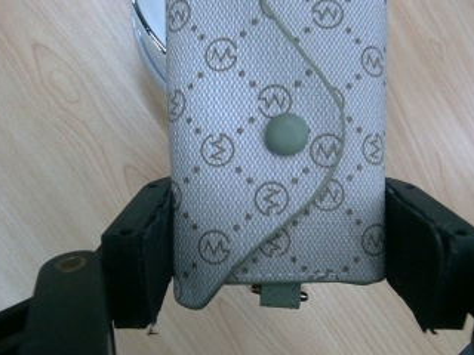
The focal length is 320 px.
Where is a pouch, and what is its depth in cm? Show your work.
Position in the image: (277, 139)
Edge pixels: (171, 154), (382, 154)
Size in the image = 382 - 171 = 211 px
True size: about 5.4 cm
Distance from the camera = focal length * true size / size in the image = 320 * 5.4 / 211 = 8.2 cm
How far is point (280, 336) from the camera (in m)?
0.24
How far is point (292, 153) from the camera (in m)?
0.08
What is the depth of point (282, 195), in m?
0.08
